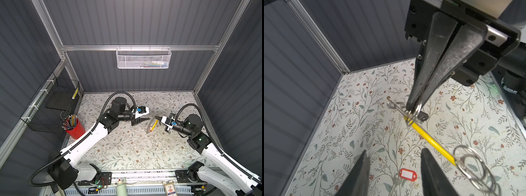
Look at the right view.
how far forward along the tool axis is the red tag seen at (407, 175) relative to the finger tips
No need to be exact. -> 150 mm
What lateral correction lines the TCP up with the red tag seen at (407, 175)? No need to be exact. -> Right: 36 mm
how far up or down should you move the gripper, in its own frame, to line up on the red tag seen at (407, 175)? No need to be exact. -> Down: 284 mm
